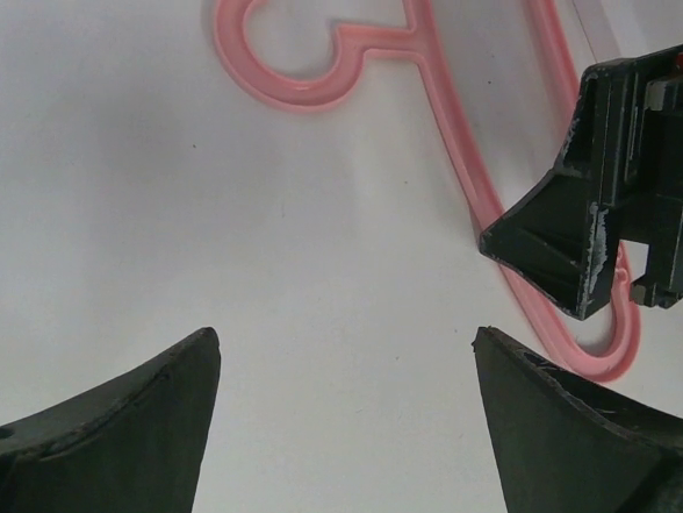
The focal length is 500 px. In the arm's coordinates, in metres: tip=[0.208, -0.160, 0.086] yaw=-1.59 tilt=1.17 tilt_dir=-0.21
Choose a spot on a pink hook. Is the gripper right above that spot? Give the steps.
Pink hook: pixel (410, 43)
Spot straight below the gripper: (275, 362)
Offset right in the picture ~ 0.072 m
Offset up in the picture ~ 0.186 m
Picture right, in the arm's axes = (cos(yaw), sin(yaw)) = (cos(-1.59), sin(-1.59)) = (-0.019, -1.000)
Picture up, in the arm's axes = (-sin(yaw), cos(yaw)) = (1.000, -0.019)
Move = offset right * picture right + offset up * picture up = 0.072 * (-0.019, -1.000) + 0.186 * (1.000, -0.019) = (0.185, -0.076) m
Goal = tip + move = (0.208, -0.160) + (0.185, -0.076) = (0.393, -0.236) m
Length of the move = sqrt(0.185**2 + (-0.076)**2) = 0.200 m
Lined up (within 0.02 m)? 0.200 >= 0.02, so no
